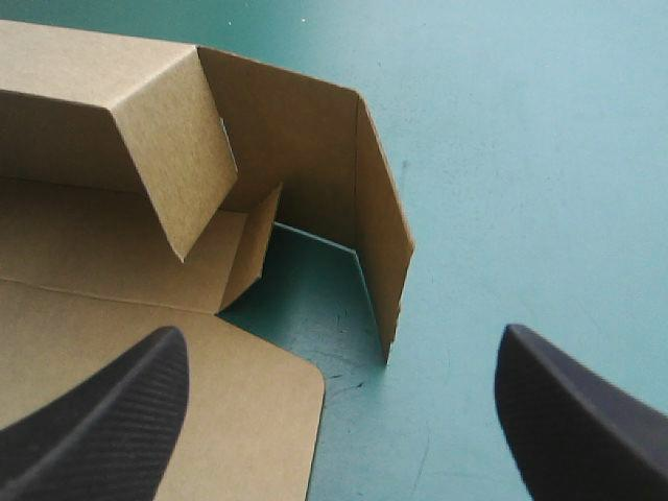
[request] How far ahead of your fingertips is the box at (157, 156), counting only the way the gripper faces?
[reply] 0.193 m
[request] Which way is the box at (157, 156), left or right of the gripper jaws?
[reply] left
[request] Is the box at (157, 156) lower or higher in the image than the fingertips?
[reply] higher
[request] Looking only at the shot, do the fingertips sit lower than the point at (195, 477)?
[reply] no
